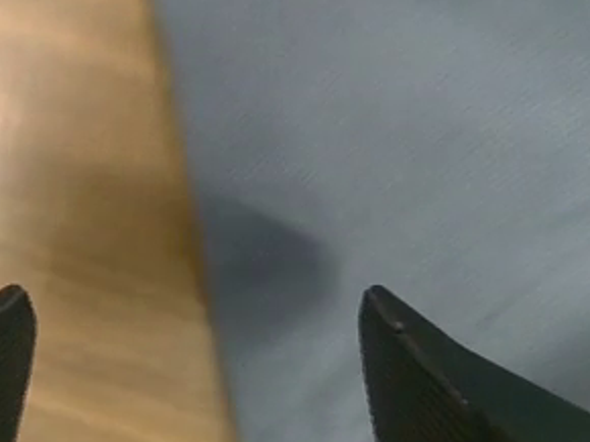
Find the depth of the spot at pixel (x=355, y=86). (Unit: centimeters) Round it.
15 cm from the camera.
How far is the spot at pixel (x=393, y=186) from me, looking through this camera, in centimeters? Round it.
Maybe 16 cm.
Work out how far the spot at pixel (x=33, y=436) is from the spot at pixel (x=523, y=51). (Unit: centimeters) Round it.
I'd say 13 cm.
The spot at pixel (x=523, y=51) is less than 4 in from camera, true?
Nope.
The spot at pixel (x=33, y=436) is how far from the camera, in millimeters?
Somewhere near 171 mm.
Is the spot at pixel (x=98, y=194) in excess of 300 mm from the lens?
Nope.
